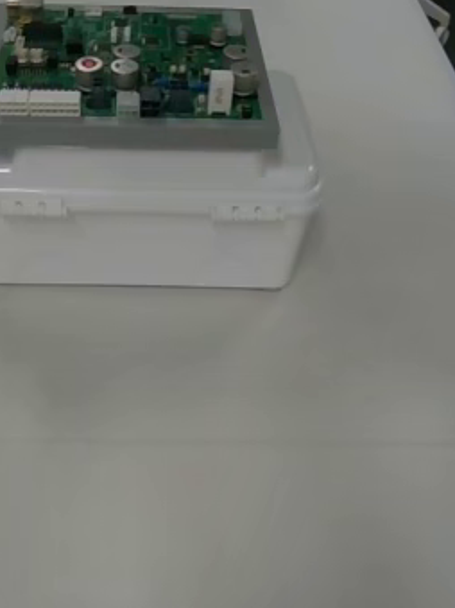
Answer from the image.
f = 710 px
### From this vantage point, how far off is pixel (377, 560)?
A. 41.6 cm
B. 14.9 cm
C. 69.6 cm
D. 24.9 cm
A

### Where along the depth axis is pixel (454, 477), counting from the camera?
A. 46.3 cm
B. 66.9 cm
A

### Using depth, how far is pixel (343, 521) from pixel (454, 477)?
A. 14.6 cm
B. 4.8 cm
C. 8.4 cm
C

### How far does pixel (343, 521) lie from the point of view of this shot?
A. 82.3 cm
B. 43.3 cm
B

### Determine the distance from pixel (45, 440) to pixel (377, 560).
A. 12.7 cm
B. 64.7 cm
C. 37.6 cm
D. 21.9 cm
D

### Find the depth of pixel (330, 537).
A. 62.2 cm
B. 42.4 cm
B

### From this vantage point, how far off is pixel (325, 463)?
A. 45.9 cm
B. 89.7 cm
A

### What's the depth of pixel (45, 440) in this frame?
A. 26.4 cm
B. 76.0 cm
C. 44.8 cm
C

